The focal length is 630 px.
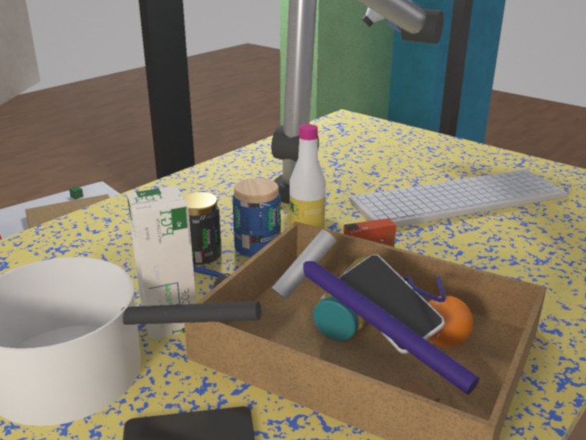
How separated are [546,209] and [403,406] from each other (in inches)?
28.62

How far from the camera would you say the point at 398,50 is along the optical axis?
2.55m

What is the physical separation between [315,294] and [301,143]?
0.24 meters

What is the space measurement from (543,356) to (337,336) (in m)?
0.28

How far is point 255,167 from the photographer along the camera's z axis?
4.768 feet

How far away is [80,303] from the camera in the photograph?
35.16 inches

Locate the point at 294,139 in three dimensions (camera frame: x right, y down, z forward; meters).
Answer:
(0.002, -0.157, 1.229)

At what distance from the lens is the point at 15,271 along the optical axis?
0.83m

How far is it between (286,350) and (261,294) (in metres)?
0.24

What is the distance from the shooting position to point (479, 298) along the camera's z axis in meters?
0.93

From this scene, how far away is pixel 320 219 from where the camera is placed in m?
1.05

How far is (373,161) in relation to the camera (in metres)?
1.49

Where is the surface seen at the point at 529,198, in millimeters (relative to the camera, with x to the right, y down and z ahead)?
(479, -43, 1278)

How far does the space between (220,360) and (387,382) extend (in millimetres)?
217

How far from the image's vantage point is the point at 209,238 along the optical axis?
1045mm

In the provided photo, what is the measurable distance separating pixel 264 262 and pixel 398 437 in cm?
35.2

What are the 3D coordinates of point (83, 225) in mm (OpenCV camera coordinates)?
(-400, 10, 1195)

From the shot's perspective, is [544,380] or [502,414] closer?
[502,414]

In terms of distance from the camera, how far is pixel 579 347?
0.88m
